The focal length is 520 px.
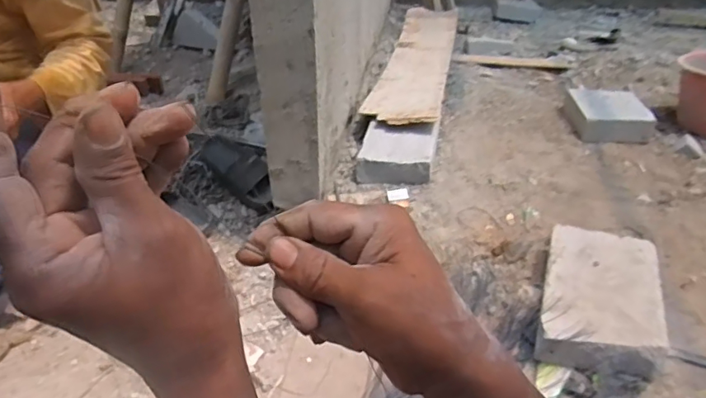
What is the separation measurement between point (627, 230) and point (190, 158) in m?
1.104

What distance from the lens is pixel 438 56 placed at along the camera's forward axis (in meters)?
1.955

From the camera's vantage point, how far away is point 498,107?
168.8cm

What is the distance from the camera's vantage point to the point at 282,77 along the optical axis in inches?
38.17

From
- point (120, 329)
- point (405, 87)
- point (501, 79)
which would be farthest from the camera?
point (501, 79)

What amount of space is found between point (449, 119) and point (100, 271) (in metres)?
1.488

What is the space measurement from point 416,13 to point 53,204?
7.723 ft

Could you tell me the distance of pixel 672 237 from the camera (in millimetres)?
1121

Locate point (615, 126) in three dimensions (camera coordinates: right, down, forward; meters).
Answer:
(0.720, -0.198, 1.414)

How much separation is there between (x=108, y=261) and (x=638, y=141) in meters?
1.541

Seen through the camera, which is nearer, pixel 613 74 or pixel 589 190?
pixel 589 190

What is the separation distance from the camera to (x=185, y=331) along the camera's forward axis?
8.49 inches

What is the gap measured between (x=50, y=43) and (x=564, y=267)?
1099 millimetres

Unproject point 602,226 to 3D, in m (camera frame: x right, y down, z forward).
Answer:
(0.570, 0.063, 1.180)

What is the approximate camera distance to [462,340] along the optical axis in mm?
249

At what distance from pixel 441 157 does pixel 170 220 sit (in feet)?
4.273

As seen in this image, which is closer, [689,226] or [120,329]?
[120,329]

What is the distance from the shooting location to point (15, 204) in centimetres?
19.4

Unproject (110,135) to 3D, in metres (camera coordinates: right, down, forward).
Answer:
(-0.101, -0.026, 0.215)

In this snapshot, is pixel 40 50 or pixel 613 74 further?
pixel 613 74

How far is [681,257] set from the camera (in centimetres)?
107.5

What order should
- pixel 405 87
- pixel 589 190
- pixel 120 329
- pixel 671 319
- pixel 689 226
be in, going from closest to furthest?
pixel 120 329, pixel 671 319, pixel 689 226, pixel 589 190, pixel 405 87

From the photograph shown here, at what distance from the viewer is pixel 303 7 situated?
0.893 m
